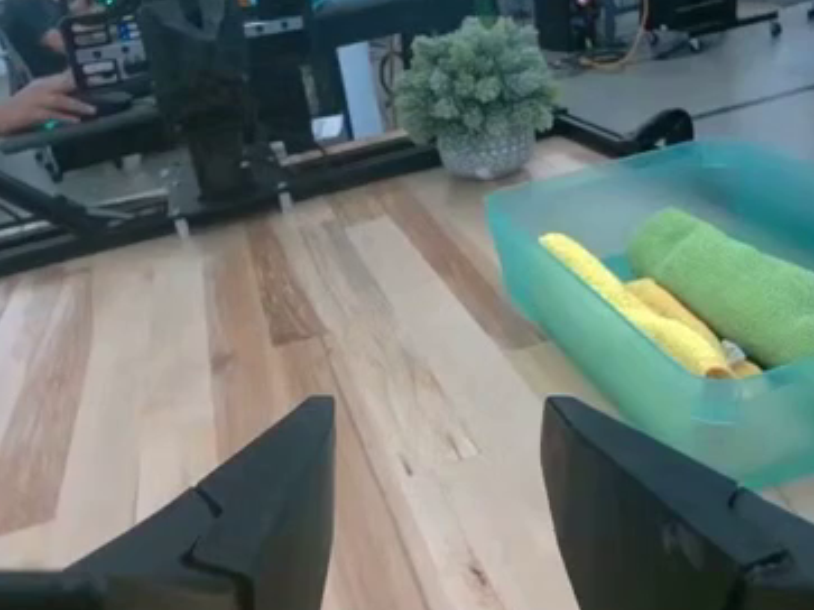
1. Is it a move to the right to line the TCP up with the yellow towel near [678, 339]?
yes
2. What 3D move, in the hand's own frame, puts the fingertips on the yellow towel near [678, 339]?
13.3 centimeters to the right / 8.1 centimeters down / 21.3 centimeters forward
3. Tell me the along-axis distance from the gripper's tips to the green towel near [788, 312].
24.4 centimeters
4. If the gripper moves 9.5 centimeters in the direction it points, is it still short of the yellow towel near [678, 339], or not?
yes
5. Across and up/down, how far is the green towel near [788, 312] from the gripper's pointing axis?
20.1 centimeters to the right / 8.1 centimeters down
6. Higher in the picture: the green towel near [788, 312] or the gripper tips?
the green towel near [788, 312]
